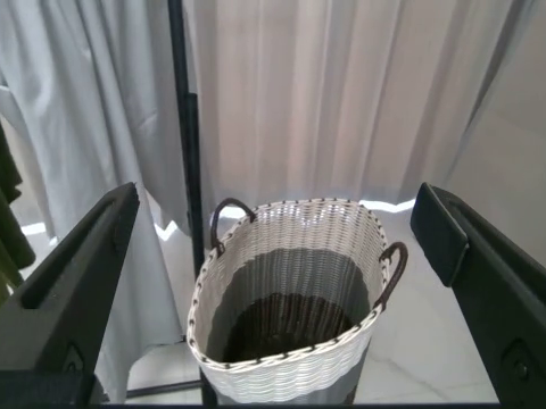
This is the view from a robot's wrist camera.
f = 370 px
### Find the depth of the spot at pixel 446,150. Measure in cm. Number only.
160.0

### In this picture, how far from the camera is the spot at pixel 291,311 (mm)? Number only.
1048

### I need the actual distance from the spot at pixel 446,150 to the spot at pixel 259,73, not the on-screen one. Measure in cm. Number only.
88.7

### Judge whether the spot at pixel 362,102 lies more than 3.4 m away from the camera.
Nope

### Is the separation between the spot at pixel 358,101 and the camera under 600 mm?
Nope

